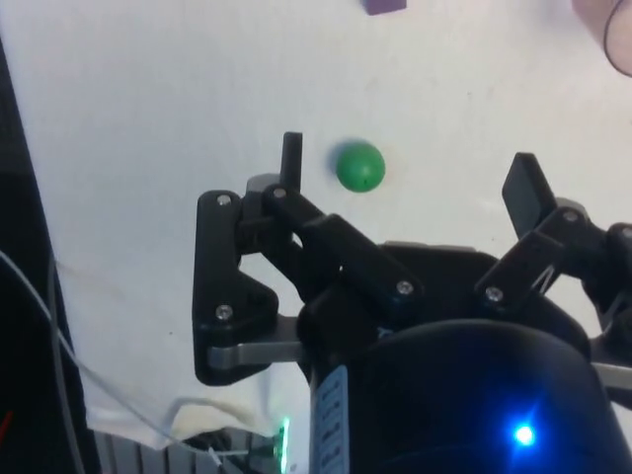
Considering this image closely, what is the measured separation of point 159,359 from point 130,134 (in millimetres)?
312

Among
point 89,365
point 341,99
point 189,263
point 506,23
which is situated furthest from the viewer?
point 89,365

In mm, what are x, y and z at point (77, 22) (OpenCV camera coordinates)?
(-188, -176, 473)

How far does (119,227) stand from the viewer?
1.991 feet

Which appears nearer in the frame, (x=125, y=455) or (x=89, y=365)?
(x=89, y=365)

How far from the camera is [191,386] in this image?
769mm

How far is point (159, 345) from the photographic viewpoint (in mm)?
720

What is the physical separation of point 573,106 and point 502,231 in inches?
5.38

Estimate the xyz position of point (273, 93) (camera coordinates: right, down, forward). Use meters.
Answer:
(-0.038, -0.129, 0.504)

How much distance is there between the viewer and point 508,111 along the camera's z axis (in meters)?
0.507

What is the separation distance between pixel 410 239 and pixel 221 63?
247 millimetres

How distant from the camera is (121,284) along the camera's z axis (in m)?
0.659

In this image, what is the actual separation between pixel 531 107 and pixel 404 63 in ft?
0.376

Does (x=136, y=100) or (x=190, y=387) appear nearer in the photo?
(x=136, y=100)

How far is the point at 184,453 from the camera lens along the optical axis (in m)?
0.848

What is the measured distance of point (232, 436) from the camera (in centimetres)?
82.2

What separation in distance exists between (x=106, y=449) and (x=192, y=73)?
587mm

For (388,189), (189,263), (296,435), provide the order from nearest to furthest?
1. (388,189)
2. (189,263)
3. (296,435)

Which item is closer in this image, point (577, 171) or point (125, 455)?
point (577, 171)

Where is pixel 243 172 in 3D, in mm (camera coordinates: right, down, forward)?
(-69, -70, 556)

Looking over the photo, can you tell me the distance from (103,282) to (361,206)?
0.299 meters

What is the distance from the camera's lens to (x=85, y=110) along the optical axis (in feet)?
1.715

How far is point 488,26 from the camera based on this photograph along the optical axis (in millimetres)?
462
